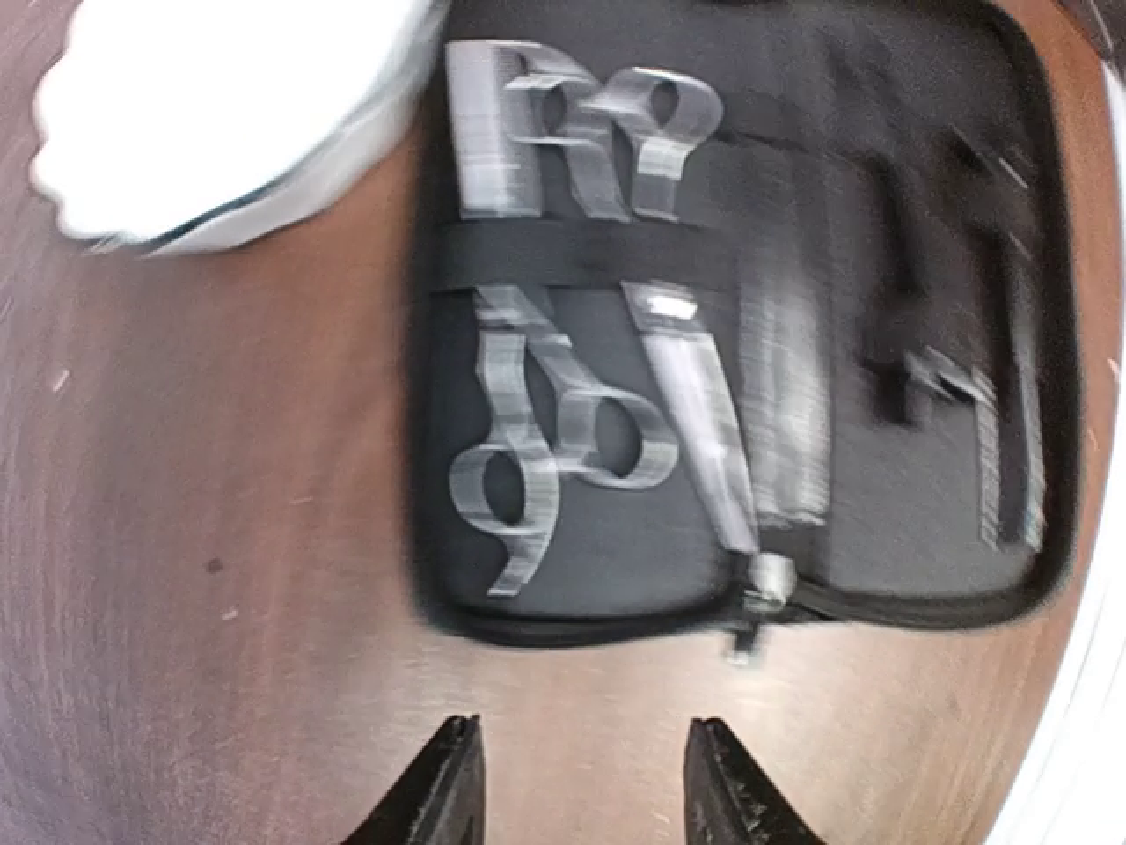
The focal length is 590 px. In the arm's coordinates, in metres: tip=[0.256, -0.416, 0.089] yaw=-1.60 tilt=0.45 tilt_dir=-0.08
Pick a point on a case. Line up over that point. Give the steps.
Case: pixel (745, 347)
Going straight down, the gripper lands at: (578, 631)
Error right in the image ≈ 0.047 m
Error up in the image ≈ 0.081 m
Image right, in the arm's axes = (cos(yaw), sin(yaw)) = (cos(-1.60), sin(-1.60)) = (-0.029, -1.000)
Image up, in the arm's axes = (-sin(yaw), cos(yaw)) = (1.000, -0.029)
Move = error right · image right + error up · image up = 0.047 · (-0.029, -1.000) + 0.081 · (1.000, -0.029) = (0.080, -0.049) m
New position = tip + move = (0.256, -0.416) + (0.080, -0.049) = (0.336, -0.465) m
Length of the move = √(0.080² + (-0.049)²) = 0.094 m
Lined up to begin with (within 0.02 m)? 0.094 ≥ 0.02, so no
